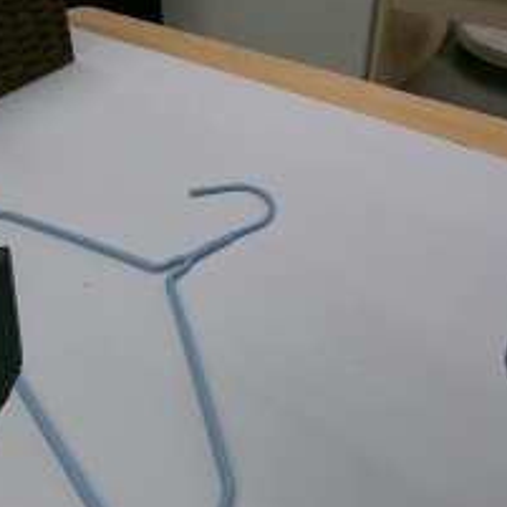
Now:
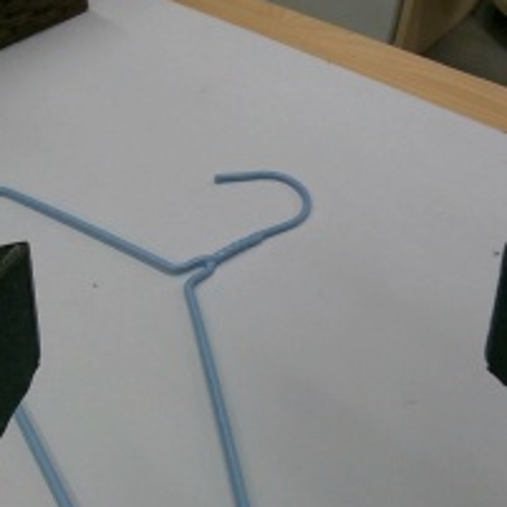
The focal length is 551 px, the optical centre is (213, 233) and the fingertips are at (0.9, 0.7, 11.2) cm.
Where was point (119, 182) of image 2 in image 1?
[105, 201]
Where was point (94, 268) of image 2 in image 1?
[85, 271]
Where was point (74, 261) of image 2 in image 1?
[67, 266]
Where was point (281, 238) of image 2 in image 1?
[250, 237]
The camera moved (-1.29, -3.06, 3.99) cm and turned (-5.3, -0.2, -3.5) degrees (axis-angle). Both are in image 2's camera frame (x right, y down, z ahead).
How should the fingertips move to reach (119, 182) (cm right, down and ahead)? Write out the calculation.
Match in image 1: (105, 201)
Lens distortion: small
Corrected for the turn = (105, 201) rotated by (5.3, 0.2, 3.5) degrees = (110, 143)
Shift in y = 143 - 182 = -39 px
Pixels from centre = 143 - 233 = -90 px
Depth = (focal length · move down - pixels from centre · move ahead) / shift = (551 · (-3.06) - (-90) · 3.99) / (-39) = (-1686.06 - (-359.1)) / (-39) = -1326.96 / (-39) = 34.0 cm
Right of the camera = (x - centre x) · depth / focal length = (119 - 213) · 34.0 / 551 = -5.8 cm
Down from the camera = (y - centre y) · depth / focal length = (182 - 233) · 34.0 / 551 = -3.1 cm
From the fingertips = (right, down, depth) - fingertips = (-5.8, -3.1, 34.0) - (0.9, 0.7, 11.2) = (-6.7, -3.8, 22.8) cm
Is that point where the fingertips would close? no
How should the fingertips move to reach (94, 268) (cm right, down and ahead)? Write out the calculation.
Match in image 1: (85, 271)
Lens distortion: small
Corrected for the turn = (85, 271) rotated by (5.3, 0.2, 3.5) degrees = (87, 212)
Shift in y = 212 - 268 = -56 px
Pixels from centre = 212 - 233 = -21 px
Depth = (focal length · move down - pixels from centre · move ahead) / shift = (551 · (-3.06) - (-21) · 3.99) / (-56) = (-1686.06 - (-83.79)) / (-56) = -1602.27 / (-56) = 28.6 cm
Right of the camera = (x - centre x) · depth / focal length = (94 - 213) · 28.6 / 551 = -6.2 cm
Down from the camera = (y - centre y) · depth / focal length = (268 - 233) · 28.6 / 551 = 1.8 cm
From the fingertips = (right, down, depth) - fingertips = (-6.2, 1.8, 28.6) - (0.9, 0.7, 11.2) = (-7.1, 1.1, 17.4) cm
Is that point where the fingertips would close? no
